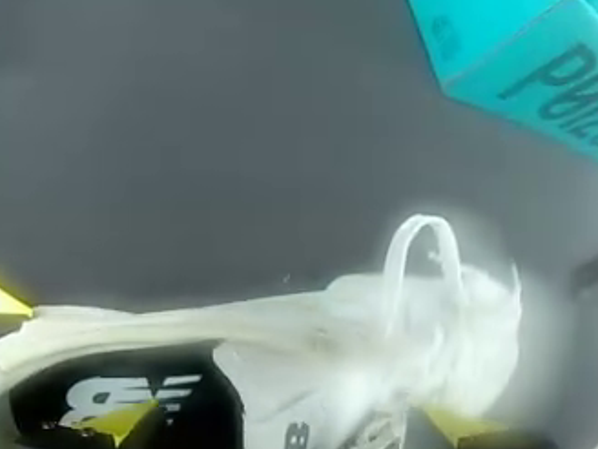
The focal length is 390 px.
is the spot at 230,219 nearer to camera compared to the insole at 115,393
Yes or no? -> No.
